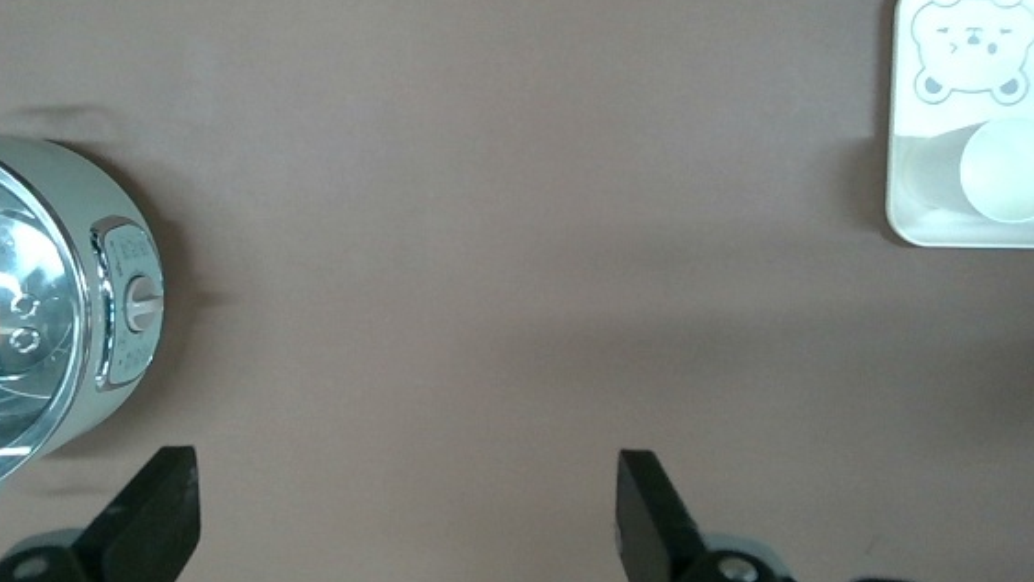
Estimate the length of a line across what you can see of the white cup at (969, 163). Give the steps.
Physical size ≈ 6.0 cm
Opposite edges: (969, 127), (969, 212)
Size in the image = 212 − 127 = 85 px
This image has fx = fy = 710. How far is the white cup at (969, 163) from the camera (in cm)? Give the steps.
Distance from the camera = focal length × physical size / size in the image = 710 × 6.0 / 85 = 50.1 cm
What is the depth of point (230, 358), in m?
0.593
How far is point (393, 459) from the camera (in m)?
0.596
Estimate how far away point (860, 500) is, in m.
0.595
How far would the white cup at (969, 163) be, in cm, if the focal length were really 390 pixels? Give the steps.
Distance from the camera = focal length × physical size / size in the image = 390 × 6.0 / 85 = 27.5 cm
